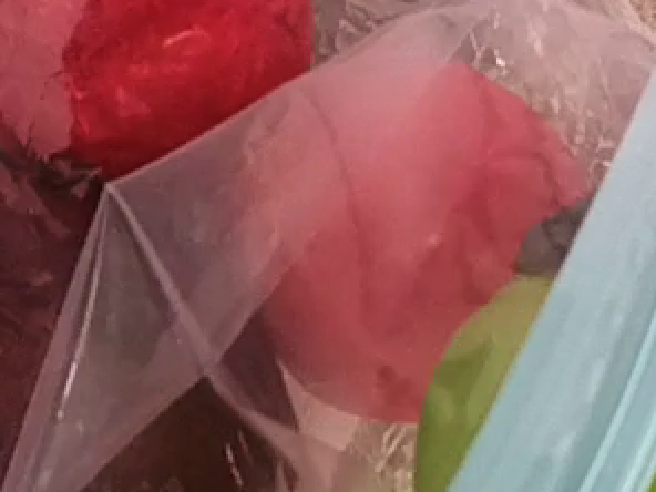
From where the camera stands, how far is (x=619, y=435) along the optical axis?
57 millimetres

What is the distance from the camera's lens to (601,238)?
0.065 metres

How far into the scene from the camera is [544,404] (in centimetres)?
5.9

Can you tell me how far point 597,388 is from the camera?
0.192ft

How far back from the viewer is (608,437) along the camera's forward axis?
0.187 ft

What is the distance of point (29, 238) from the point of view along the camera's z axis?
140 mm

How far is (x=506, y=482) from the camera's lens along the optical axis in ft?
0.188

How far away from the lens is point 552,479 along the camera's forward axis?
0.186 feet

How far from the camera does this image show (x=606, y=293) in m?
0.062
